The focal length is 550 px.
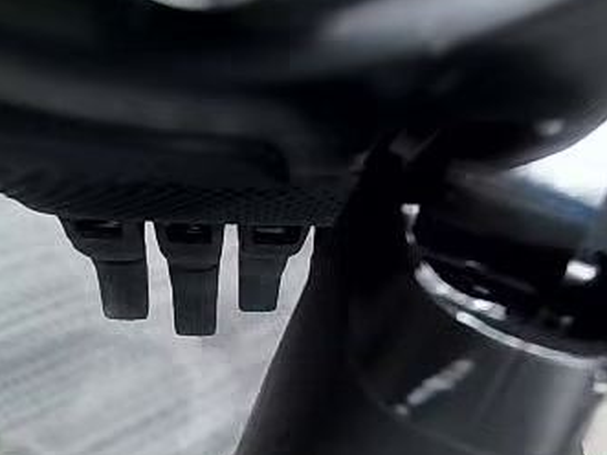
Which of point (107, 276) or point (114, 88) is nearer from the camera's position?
point (114, 88)

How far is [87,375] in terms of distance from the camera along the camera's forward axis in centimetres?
55.7

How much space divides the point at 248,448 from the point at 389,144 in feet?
0.138

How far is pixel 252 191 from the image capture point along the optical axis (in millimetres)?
76

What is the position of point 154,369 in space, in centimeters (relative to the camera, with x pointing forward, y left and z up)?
(59.8, 16.8, -15.9)

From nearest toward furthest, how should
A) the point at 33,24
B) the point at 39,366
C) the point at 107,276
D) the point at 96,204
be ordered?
the point at 33,24, the point at 96,204, the point at 107,276, the point at 39,366

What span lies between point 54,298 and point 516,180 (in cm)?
57.0

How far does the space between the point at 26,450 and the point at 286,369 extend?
56.3 cm

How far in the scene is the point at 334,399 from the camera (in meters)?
0.059

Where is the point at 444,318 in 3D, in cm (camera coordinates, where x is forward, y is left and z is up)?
(5.4, -1.4, -0.9)

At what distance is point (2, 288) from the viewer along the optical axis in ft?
1.738

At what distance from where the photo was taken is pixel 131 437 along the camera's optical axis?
570 mm

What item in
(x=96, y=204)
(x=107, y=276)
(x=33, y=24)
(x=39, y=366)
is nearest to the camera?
(x=33, y=24)

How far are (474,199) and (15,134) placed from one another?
4.9 centimetres

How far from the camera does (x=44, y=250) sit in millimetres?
559

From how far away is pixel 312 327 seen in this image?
6.4 centimetres

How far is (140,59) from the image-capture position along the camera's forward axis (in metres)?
0.051

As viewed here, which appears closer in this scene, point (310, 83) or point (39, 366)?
point (310, 83)

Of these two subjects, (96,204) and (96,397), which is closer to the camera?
(96,204)

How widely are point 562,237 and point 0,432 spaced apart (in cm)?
58.1

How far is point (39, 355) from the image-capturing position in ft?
1.755

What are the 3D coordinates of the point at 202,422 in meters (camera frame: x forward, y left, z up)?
(0.620, 0.119, -0.229)

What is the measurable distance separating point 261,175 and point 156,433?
0.591 metres
